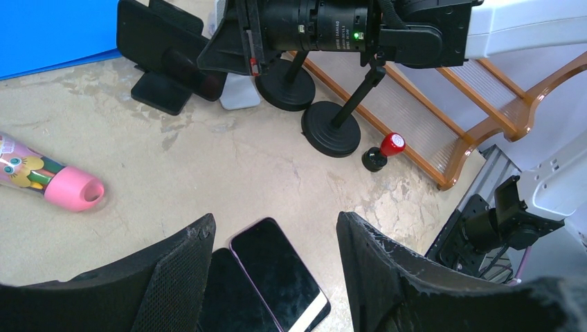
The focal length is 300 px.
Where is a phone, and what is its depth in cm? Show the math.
Location: (272, 264)
Edge pixels: (258, 292), (303, 263)
Size in the image = √((303 − 258)² + (292 − 263)²) = 54 px
Physical size ≈ 6.9 cm
Depth = focal length × physical size ÷ size in the image = 300 × 6.9 ÷ 54 = 38.3 cm
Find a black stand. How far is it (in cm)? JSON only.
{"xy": [286, 86], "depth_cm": 51.9}
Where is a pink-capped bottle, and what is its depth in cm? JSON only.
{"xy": [31, 172], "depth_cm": 29.1}
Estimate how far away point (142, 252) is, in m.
0.096
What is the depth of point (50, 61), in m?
0.386
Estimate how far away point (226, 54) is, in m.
0.350
